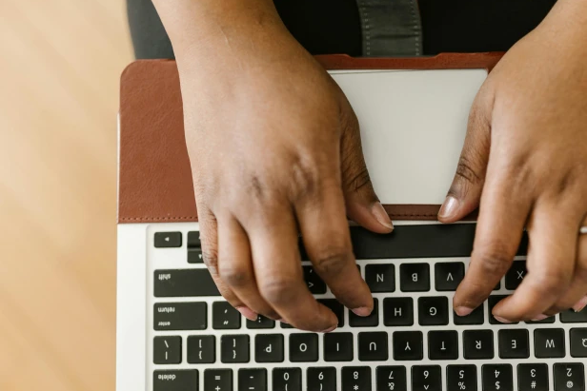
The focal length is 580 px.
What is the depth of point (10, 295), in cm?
40.3
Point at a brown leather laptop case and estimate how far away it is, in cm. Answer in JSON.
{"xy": [171, 164], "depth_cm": 32.7}
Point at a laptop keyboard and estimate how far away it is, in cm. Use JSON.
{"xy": [403, 341], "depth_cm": 31.6}
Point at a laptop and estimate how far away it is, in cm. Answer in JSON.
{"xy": [410, 340], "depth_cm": 31.6}
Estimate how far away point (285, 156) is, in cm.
28.1
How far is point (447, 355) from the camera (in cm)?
31.6
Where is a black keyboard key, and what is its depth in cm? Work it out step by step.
Pixel: (184, 283)
Endpoints: (153, 283), (214, 283)
Apparent size = 214 - 153 = 61 px
Actual size: about 3.4 cm
Distance from the camera = focal length * actual size / apparent size = 580 * 3.4 / 61 = 32.3 cm
